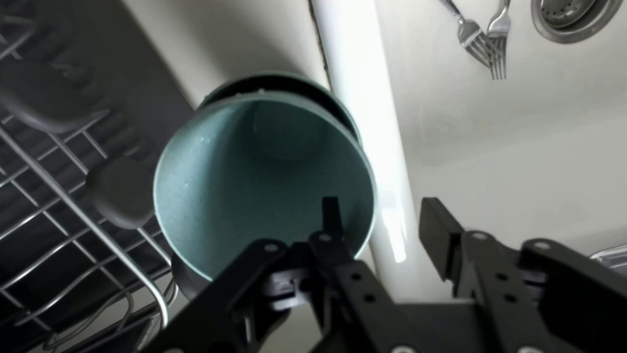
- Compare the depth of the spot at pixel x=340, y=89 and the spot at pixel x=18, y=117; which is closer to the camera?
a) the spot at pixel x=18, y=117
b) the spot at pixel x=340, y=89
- a
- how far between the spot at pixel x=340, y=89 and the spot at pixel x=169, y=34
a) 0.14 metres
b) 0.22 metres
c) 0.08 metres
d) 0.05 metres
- a
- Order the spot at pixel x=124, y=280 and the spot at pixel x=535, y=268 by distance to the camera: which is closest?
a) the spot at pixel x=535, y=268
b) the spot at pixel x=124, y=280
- a
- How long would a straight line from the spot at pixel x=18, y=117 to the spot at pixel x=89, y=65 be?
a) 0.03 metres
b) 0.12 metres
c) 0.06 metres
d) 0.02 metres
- b
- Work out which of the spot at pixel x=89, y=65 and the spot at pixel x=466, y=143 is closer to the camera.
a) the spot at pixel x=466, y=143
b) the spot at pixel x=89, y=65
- b
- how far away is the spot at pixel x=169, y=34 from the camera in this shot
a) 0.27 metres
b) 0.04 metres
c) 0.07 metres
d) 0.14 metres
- a
